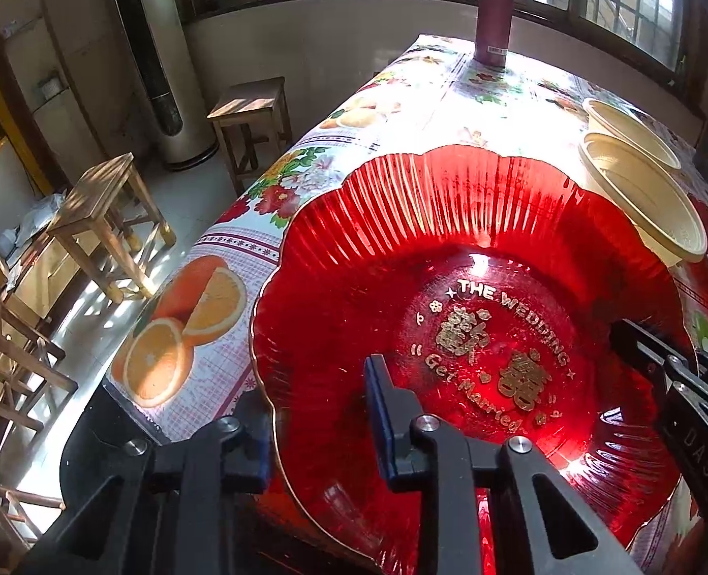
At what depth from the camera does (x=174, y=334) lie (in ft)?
0.424

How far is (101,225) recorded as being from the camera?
2.272 ft

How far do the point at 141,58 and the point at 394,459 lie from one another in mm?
1726

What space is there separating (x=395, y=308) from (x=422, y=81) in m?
0.312

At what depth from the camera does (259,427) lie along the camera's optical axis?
0.076 metres

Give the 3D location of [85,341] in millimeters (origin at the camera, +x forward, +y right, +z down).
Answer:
(895, -1062, 222)

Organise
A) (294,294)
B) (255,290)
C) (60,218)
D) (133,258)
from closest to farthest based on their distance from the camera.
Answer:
1. (294,294)
2. (255,290)
3. (60,218)
4. (133,258)

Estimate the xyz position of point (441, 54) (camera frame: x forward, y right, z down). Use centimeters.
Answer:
(40.3, 15.7, -38.7)

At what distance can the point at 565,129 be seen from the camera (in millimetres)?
271

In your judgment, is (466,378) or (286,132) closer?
(466,378)

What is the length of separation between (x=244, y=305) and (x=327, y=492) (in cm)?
9.1

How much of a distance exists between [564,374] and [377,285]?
101 millimetres

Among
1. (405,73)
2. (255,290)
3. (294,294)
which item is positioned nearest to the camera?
(294,294)

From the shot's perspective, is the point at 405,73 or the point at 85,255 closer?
the point at 405,73

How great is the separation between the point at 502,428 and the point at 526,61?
680 millimetres

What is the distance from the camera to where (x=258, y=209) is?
6.91 inches

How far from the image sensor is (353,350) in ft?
0.406

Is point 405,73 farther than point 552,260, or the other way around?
point 405,73

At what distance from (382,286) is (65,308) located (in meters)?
1.514

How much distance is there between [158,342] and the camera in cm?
12.7

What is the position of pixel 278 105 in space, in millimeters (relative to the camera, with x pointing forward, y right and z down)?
(1004, -268, -681)

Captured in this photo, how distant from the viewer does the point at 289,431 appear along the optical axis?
0.085 meters

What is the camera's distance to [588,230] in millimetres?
133
